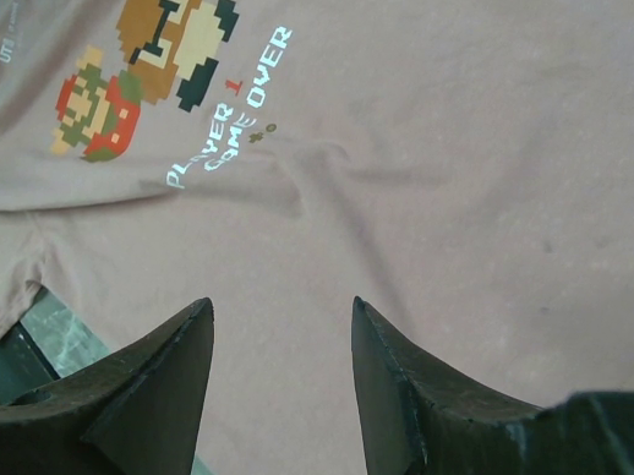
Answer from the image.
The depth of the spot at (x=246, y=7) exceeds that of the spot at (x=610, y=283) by 94mm.
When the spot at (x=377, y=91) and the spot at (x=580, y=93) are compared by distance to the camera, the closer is the spot at (x=580, y=93).
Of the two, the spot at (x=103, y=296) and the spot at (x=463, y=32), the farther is the spot at (x=103, y=296).
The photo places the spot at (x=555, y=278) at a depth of 248mm.
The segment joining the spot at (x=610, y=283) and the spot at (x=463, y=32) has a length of 153mm.
